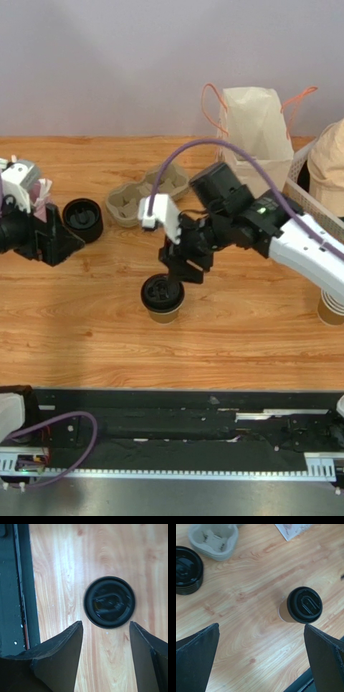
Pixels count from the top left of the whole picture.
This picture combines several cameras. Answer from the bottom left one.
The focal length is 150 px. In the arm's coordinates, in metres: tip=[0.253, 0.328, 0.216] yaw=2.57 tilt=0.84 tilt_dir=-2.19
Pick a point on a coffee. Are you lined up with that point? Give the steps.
Coffee: pixel (110, 601)
Where the gripper would land, going straight down: (104, 615)
Error right in the picture ≈ 0.009 m
Error up in the picture ≈ 0.023 m
Picture right, in the arm's axes = (cos(yaw), sin(yaw)) = (cos(2.57), sin(2.57)) = (-0.841, 0.541)
Picture up, in the arm's axes = (-sin(yaw), cos(yaw)) = (-0.541, -0.841)
Move = error right × picture right + error up × picture up = 0.009 × (-0.841, 0.541) + 0.023 × (-0.541, -0.841) = (-0.020, -0.014) m
Target = tip + move = (0.253, 0.328) + (-0.020, -0.014) = (0.233, 0.314) m
Length of the move = √((-0.020)² + (-0.014)²) = 0.024 m
Lined up (within 0.02 m)? 0.024 ≥ 0.02, so no
